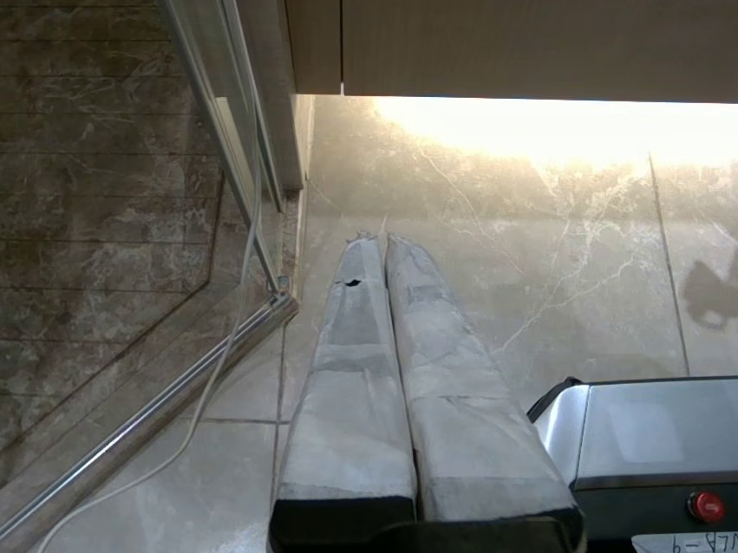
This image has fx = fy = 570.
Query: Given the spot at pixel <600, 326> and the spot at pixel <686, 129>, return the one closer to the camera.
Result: the spot at pixel <600, 326>
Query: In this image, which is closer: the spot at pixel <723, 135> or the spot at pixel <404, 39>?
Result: the spot at pixel <404, 39>
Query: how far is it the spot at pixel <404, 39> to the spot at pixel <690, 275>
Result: 574 mm
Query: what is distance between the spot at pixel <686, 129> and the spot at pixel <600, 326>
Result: 394 mm
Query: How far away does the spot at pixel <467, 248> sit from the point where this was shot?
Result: 880 mm
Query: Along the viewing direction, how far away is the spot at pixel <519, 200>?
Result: 915 mm
